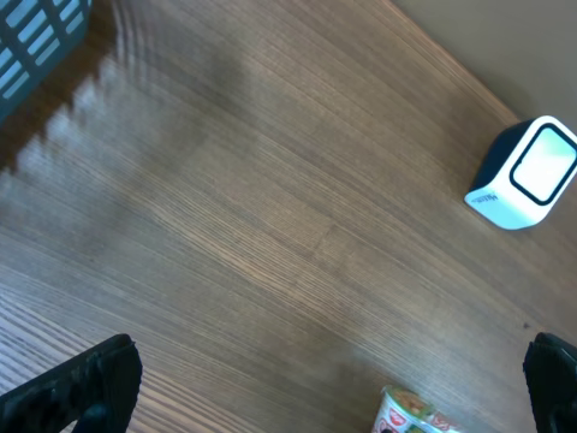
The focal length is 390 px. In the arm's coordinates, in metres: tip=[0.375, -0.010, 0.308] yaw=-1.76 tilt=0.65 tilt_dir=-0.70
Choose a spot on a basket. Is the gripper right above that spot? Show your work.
Basket: pixel (15, 36)
Spot straight below the gripper: (222, 279)
Gap right in the picture ≈ -0.153 m
Gap up in the picture ≈ 0.173 m
Picture right, in the arm's axes = (cos(yaw), sin(yaw)) = (cos(-1.76), sin(-1.76)) = (-0.188, -0.982)
Picture up, in the arm's axes = (-sin(yaw), cos(yaw)) = (0.982, -0.188)
Move = gap right × picture right + gap up × picture up = -0.153 × (-0.188, -0.982) + 0.173 × (0.982, -0.188) = (0.199, 0.118) m
Target = tip + move = (0.375, -0.010) + (0.199, 0.118) = (0.574, 0.108) m
Distance to move = √(0.199² + 0.118²) = 0.231 m
Lined up (within 0.02 m)? 0.231 ≥ 0.02, so no
